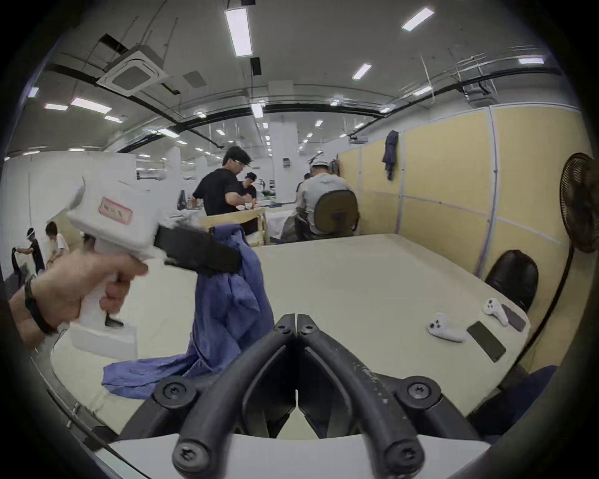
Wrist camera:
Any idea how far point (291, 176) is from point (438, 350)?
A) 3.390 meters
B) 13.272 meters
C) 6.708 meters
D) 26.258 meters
C)
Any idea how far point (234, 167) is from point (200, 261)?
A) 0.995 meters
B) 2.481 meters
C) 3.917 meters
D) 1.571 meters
D)
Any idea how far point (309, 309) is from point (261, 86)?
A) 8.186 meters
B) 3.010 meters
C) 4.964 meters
A)
